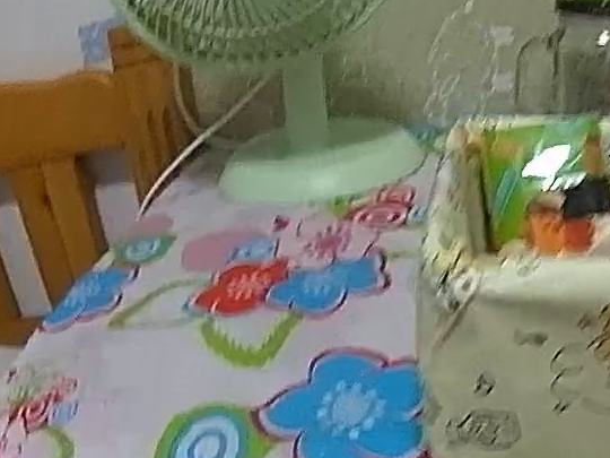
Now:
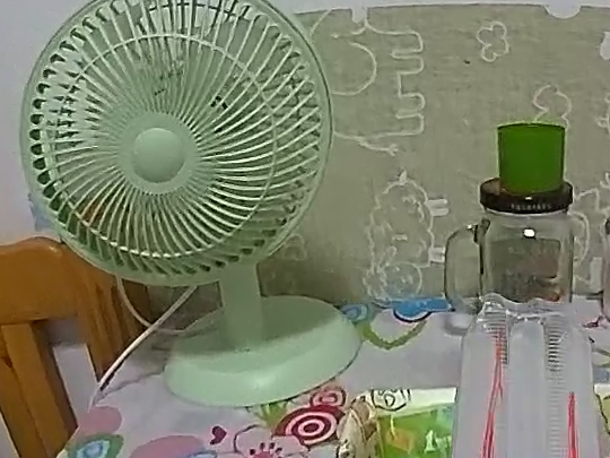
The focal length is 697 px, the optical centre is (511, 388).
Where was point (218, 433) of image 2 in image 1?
[281, 222]
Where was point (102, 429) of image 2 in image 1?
[152, 231]
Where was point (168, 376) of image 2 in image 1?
[224, 184]
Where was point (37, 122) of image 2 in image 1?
out of view
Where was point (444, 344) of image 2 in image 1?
hidden
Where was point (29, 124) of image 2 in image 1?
out of view
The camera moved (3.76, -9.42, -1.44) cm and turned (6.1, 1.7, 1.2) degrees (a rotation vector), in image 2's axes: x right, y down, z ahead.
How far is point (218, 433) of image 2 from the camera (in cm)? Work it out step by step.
In image 1: (281, 222)
Lens distortion: too large to triangulate
Depth by eye ≈ 47.5 cm
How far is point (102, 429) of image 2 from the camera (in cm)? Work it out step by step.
In image 1: (152, 231)
Lens distortion: too large to triangulate
Depth by eye ≈ 47.8 cm
